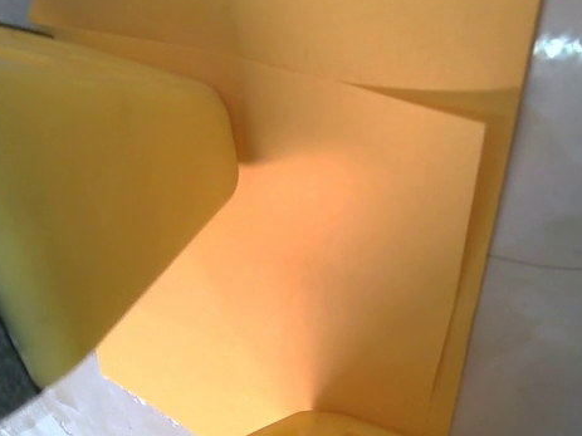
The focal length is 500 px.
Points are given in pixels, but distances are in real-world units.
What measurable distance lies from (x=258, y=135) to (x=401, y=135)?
0.024 metres

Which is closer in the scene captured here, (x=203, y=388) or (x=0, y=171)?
(x=0, y=171)

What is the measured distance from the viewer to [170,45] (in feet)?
0.276

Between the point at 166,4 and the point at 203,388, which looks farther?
the point at 203,388

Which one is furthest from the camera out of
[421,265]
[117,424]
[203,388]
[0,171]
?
[117,424]

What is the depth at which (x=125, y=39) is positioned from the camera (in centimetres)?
9.0

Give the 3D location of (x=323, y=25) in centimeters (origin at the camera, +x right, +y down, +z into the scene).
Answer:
(0.4, -2.5, 6.6)

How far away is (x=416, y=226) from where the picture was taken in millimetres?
66

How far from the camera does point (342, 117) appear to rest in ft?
0.223

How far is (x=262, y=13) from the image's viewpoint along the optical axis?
0.071 meters

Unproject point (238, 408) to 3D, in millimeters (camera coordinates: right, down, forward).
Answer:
(-11, 41, 105)

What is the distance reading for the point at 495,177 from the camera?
58mm

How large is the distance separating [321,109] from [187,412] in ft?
0.279

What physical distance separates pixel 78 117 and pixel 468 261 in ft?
0.159

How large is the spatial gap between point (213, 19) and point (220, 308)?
5.2 cm

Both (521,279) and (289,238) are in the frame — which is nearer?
(521,279)

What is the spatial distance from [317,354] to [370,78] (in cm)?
4.7

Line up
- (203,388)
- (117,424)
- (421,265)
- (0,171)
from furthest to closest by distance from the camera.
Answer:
(117,424) > (203,388) > (421,265) > (0,171)

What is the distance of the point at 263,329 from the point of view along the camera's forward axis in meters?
0.092

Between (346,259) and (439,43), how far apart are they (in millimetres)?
33

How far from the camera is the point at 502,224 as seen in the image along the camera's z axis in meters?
0.059

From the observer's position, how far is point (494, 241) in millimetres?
60

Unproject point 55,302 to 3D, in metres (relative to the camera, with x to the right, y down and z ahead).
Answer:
(-0.023, 0.008, 0.050)
